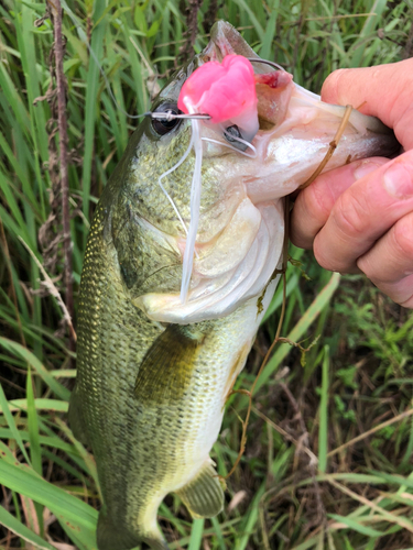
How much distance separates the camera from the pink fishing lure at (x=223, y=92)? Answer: 18.1 centimeters
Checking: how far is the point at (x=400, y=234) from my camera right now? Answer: 20.6 centimeters
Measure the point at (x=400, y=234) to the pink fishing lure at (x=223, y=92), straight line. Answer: 9.0 centimeters
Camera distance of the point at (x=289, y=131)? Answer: 20.1 centimeters
